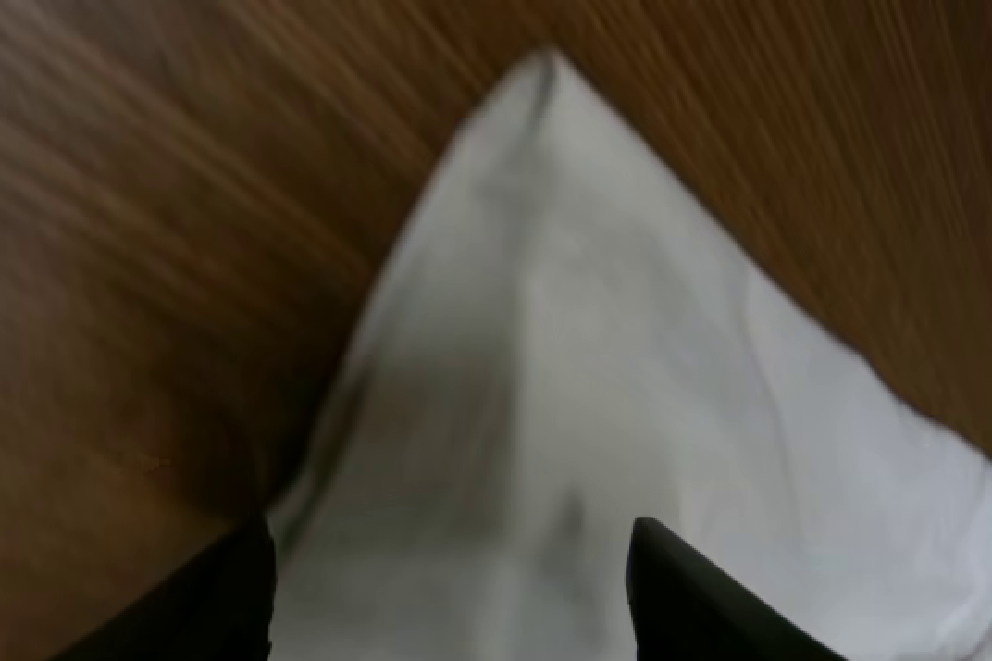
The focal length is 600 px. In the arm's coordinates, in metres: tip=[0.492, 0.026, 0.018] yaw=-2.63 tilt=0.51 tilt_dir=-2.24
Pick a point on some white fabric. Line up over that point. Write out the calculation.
White fabric: pixel (593, 382)
Spot straight below the gripper: (392, 477)
Gap right in the picture ≈ 0.049 m
Gap up in the picture ≈ 0.013 m
Picture right, in the arm's axes = (cos(yaw), sin(yaw)) = (cos(-2.63), sin(-2.63)) = (-0.872, -0.490)
Picture up, in the arm's axes = (-sin(yaw), cos(yaw)) = (0.490, -0.872)
Move = gap right * picture right + gap up * picture up = 0.049 * (-0.872, -0.490) + 0.013 * (0.490, -0.872) = (-0.036, -0.035) m
Goal = tip + move = (0.492, 0.026) + (-0.036, -0.035) = (0.456, -0.009) m
Distance to move = sqrt((-0.036)^2 + (-0.035)^2) = 0.050 m
Lined up before the move (within 0.02 m)? 0.050 >= 0.02, so no
